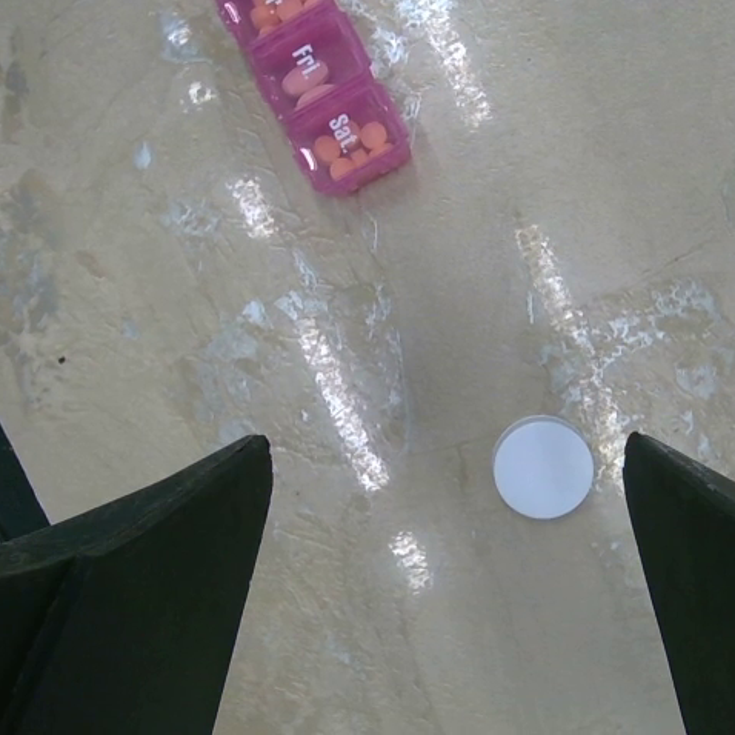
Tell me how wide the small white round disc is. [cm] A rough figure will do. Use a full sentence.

Measured across, the small white round disc comes to 4 cm.

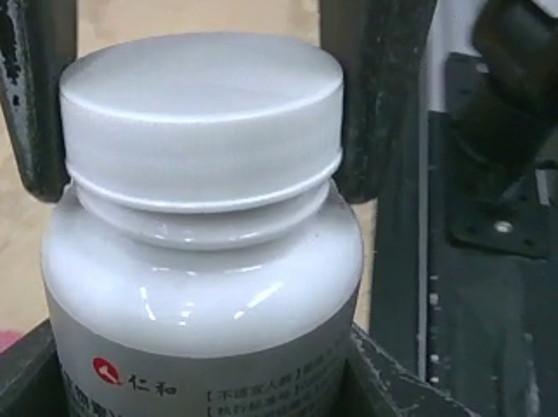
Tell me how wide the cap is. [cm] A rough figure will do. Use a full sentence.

Measured across, the cap comes to 3 cm.

